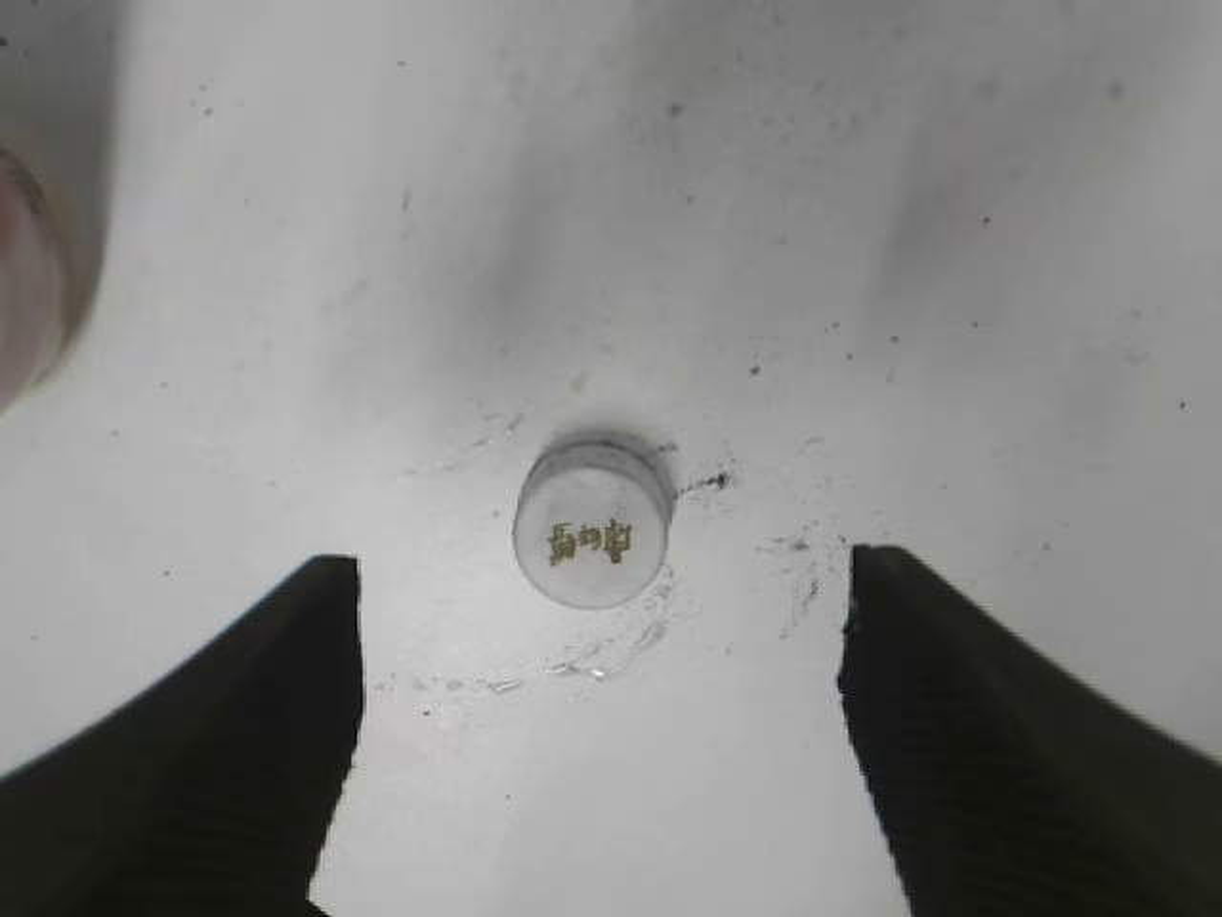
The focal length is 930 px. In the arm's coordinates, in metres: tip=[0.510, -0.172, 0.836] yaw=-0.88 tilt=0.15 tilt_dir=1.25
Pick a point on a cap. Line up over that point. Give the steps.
Cap: at (594, 528)
Spot straight below the gripper: (622, 486)
Offset right in the picture: about -0.005 m
Offset up in the picture: about -0.008 m
Picture right, in the arm's axes = (cos(yaw), sin(yaw)) = (cos(-0.88), sin(-0.88)) = (0.637, -0.771)
Picture up, in the arm's axes = (-sin(yaw), cos(yaw)) = (0.771, 0.637)
Move = offset right * picture right + offset up * picture up = -0.005 * (0.637, -0.771) + (-0.008) * (0.771, 0.637) = (-0.009, -0.001) m
New position = tip + move = (0.510, -0.172) + (-0.009, -0.001) = (0.501, -0.173) m
Length of the move = sqrt((-0.009)^2 + (-0.001)^2) = 0.009 m
Lined up before the move (within 0.02 m)? 0.009 < 0.02, so yes
